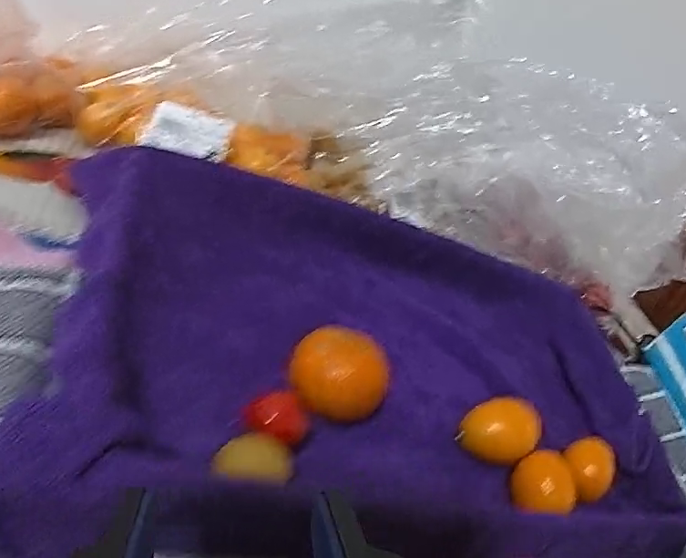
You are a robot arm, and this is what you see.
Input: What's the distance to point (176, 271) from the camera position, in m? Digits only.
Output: 0.253
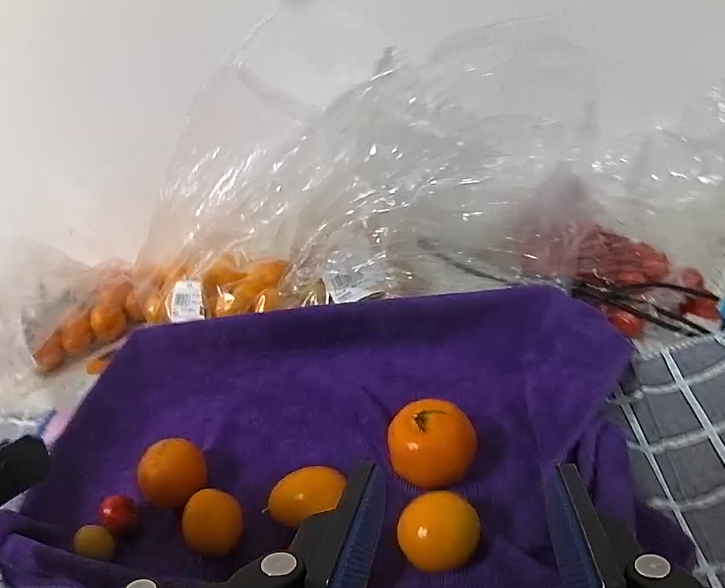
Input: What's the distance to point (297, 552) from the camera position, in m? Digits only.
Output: 0.080
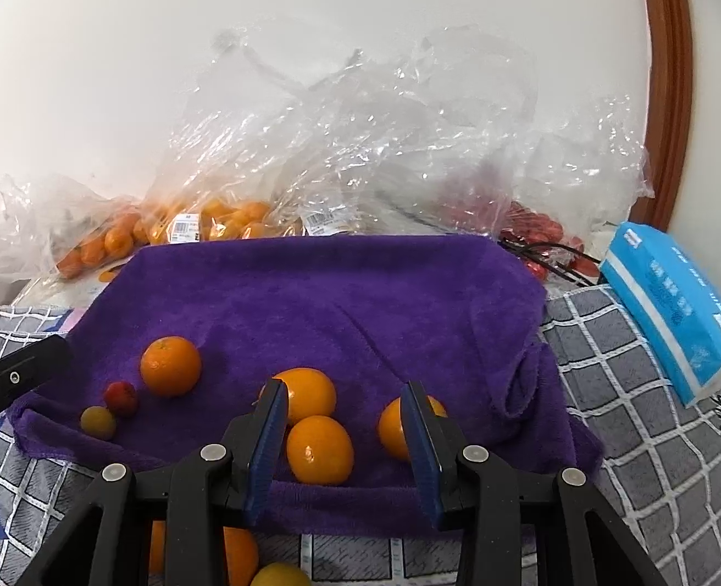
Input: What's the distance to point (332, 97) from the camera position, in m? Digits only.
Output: 0.307
